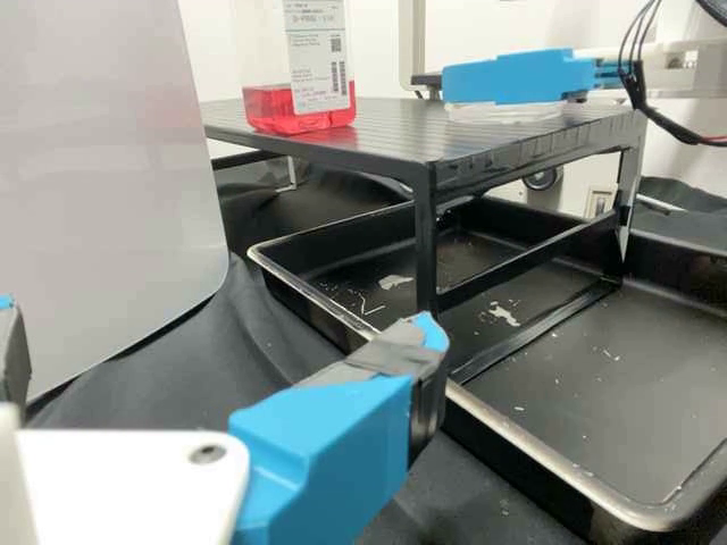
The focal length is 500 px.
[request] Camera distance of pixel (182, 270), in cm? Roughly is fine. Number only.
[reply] 43
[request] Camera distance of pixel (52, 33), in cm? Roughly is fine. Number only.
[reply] 32
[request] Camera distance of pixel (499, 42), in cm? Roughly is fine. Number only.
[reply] 87
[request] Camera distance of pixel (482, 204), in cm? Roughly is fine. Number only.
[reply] 58
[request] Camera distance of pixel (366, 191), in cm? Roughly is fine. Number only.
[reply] 77
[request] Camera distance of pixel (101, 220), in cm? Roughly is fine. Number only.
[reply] 36
